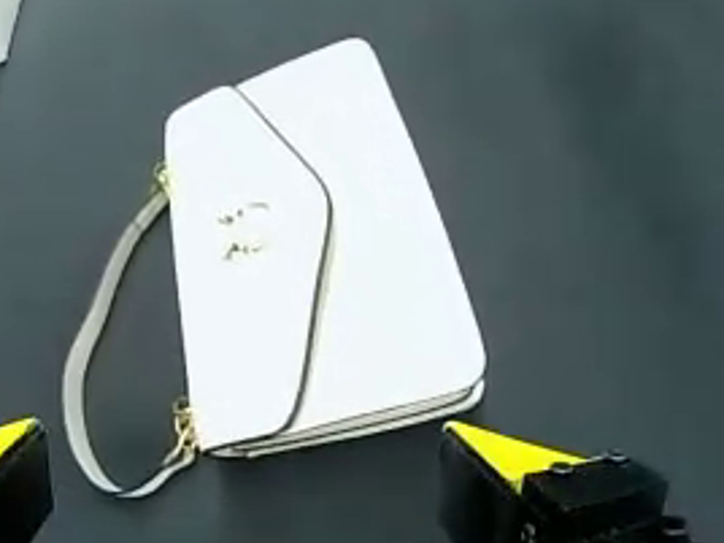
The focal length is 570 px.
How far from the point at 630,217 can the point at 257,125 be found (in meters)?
0.220

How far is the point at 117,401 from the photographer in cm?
30.7

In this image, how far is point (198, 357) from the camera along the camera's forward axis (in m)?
0.257

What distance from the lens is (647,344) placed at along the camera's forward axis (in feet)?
0.920

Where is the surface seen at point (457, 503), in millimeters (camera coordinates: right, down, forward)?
(21, 46, 107)

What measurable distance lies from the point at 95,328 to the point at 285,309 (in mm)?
149

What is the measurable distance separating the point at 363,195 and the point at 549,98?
161 millimetres

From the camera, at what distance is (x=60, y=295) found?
1.118 ft

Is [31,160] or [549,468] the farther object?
[31,160]

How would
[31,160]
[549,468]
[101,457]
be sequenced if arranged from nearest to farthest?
[549,468]
[101,457]
[31,160]

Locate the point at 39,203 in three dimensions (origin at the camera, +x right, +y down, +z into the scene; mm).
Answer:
(-238, -49, 374)

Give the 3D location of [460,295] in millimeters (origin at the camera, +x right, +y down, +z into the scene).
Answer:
(43, 11, 247)

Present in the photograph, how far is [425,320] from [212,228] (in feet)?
0.381

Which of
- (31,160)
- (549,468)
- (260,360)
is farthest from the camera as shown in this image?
(31,160)

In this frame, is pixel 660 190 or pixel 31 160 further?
pixel 31 160

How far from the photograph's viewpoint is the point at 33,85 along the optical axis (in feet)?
1.416

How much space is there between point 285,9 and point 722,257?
359 millimetres

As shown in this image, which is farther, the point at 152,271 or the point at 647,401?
the point at 152,271

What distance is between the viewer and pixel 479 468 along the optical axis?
0.320 ft

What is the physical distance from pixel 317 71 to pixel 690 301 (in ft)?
0.816

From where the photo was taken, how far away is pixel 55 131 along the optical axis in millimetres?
403

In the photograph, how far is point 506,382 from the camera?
285 millimetres

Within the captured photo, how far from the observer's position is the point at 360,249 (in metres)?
0.262
